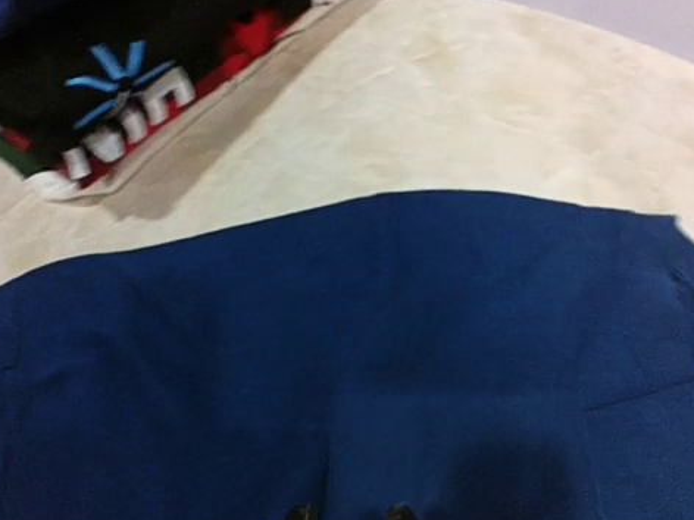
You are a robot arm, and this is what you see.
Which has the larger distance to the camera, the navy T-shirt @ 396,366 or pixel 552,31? pixel 552,31
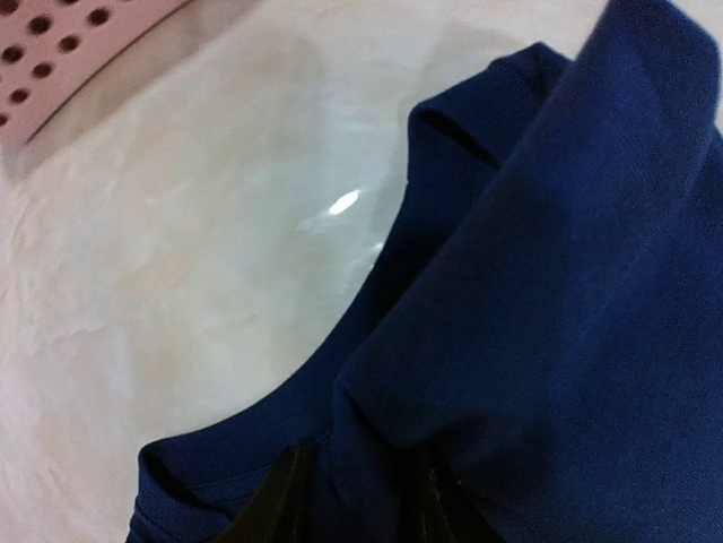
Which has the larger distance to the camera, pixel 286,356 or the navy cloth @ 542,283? pixel 286,356
